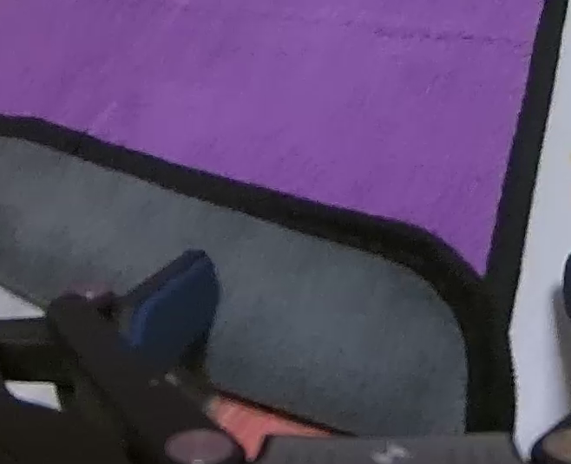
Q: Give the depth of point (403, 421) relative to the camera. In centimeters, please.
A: about 13.6 centimetres
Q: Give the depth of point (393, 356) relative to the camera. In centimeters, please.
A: about 14.1 centimetres
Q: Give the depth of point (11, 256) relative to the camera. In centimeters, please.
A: about 19.2 centimetres
